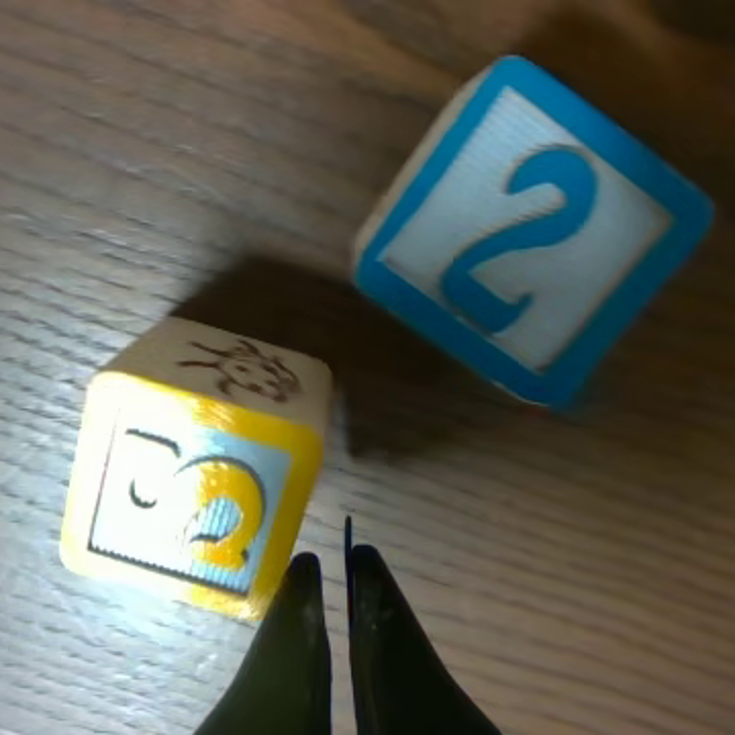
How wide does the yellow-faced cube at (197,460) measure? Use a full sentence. From the image, the width of the yellow-faced cube at (197,460) is estimated at 30mm.
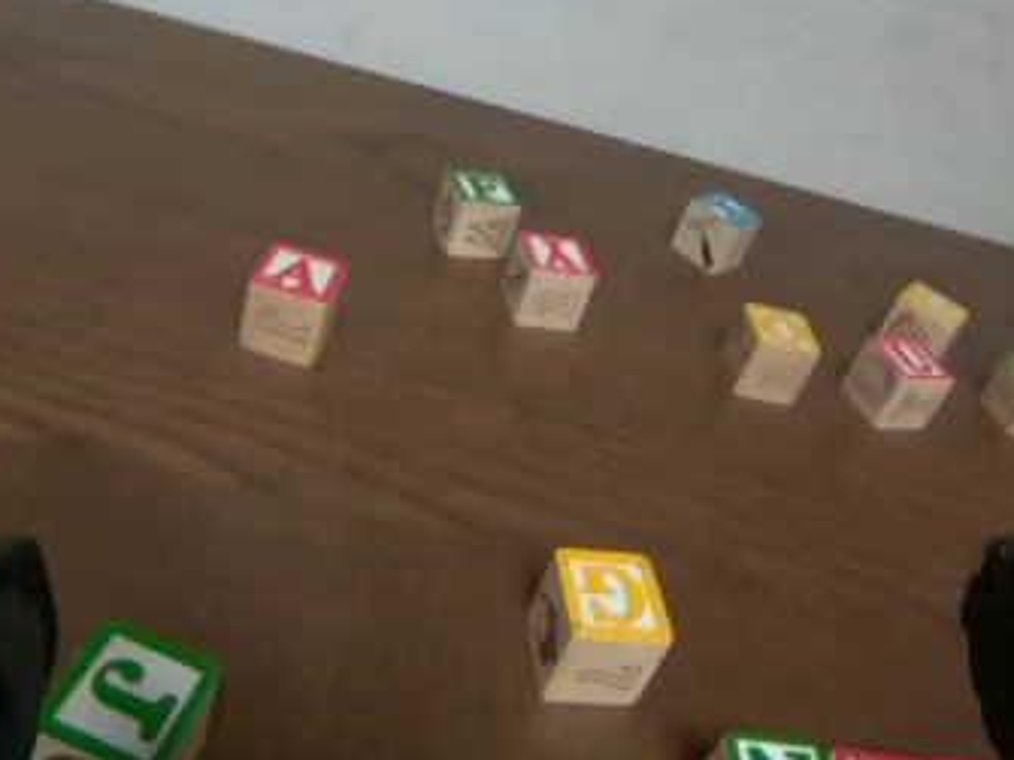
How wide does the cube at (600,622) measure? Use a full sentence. From the image, the width of the cube at (600,622) is estimated at 43mm.
